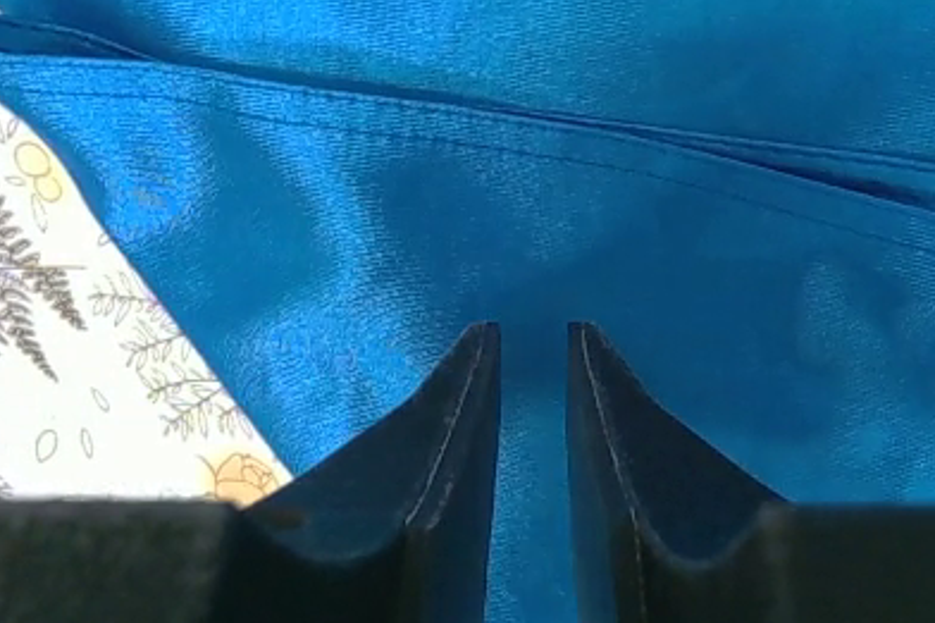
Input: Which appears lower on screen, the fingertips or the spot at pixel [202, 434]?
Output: the spot at pixel [202, 434]
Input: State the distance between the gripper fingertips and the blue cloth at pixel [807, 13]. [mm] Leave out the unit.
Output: 65
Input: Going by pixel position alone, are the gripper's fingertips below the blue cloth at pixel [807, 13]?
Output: yes
